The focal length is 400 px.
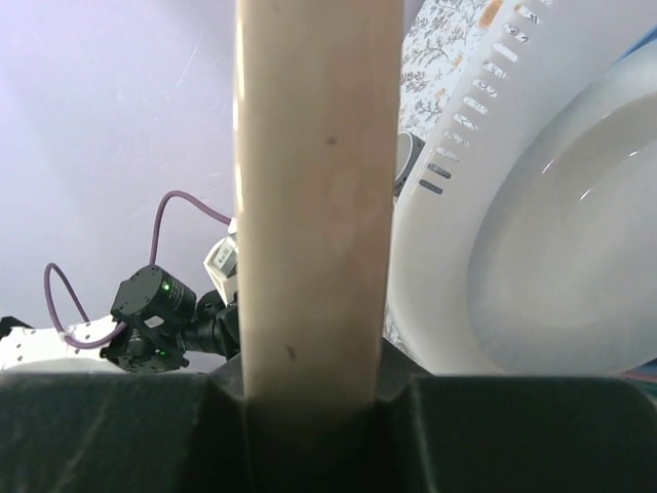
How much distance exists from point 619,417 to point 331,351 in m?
0.036

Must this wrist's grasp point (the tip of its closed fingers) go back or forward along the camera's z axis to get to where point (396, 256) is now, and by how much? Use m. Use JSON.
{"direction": "forward", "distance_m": 0.124}

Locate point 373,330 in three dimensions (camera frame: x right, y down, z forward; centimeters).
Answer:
(0.7, 1.2, 6.2)

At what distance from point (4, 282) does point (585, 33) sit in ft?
3.387

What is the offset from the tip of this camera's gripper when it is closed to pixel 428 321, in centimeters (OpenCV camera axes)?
(6.3, 2.5, 9.9)

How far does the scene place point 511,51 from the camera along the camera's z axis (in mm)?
252

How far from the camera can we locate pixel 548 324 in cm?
22.8

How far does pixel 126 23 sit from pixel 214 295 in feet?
1.750

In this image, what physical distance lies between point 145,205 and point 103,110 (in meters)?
0.191

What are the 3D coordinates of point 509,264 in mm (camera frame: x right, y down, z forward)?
(125, 9, 277)

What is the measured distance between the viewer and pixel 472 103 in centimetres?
26.1

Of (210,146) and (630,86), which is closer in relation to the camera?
(630,86)

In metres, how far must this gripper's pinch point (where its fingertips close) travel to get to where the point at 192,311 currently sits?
0.315

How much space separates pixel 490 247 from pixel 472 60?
127 millimetres

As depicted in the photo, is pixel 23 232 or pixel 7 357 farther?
pixel 23 232

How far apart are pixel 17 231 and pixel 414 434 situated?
0.974 metres

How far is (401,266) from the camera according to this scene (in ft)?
0.886

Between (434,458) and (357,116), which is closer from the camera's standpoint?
(434,458)

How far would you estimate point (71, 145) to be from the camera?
2.400ft

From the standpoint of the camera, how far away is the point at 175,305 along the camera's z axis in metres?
0.406

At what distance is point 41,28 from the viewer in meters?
0.642

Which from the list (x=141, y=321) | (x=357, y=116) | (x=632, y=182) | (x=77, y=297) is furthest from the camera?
(x=77, y=297)

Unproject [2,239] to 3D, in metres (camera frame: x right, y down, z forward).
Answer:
(-0.641, -0.022, 0.783)

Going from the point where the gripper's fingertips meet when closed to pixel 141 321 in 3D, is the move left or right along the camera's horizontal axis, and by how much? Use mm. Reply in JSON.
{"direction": "left", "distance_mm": 187}

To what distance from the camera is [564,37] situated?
0.254 meters

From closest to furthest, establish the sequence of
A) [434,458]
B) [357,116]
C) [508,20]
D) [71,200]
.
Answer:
[434,458] < [357,116] < [508,20] < [71,200]

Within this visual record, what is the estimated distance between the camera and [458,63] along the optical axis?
1.816 feet
